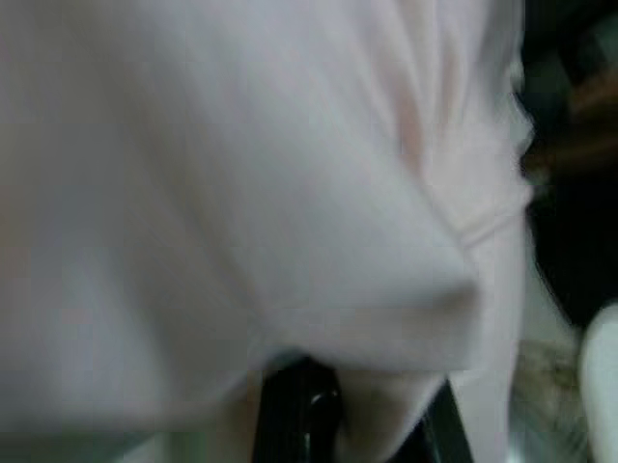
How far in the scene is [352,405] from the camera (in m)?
0.066

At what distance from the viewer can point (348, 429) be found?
0.214ft

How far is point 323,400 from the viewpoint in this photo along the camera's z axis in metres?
0.063

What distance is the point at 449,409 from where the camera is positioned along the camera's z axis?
0.203ft

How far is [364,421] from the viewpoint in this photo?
0.213ft

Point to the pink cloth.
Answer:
(251, 194)

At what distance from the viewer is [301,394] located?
0.207ft

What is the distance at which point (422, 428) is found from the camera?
0.061 metres
